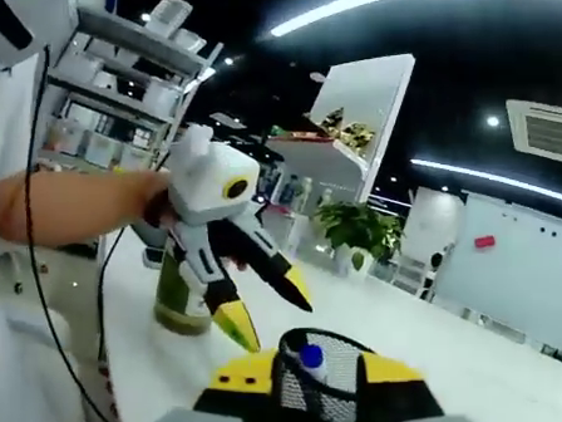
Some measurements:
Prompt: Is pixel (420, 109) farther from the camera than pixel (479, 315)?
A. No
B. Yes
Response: B. Yes

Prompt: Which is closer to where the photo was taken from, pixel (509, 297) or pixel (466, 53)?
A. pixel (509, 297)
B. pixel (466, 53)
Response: A. pixel (509, 297)

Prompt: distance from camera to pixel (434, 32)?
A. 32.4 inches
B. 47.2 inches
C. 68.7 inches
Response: C. 68.7 inches

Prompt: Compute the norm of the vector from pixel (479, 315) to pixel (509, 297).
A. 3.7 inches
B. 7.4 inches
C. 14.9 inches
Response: B. 7.4 inches

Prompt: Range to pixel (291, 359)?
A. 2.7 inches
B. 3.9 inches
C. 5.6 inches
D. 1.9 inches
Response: C. 5.6 inches

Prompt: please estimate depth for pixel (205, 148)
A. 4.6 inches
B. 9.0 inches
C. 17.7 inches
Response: B. 9.0 inches

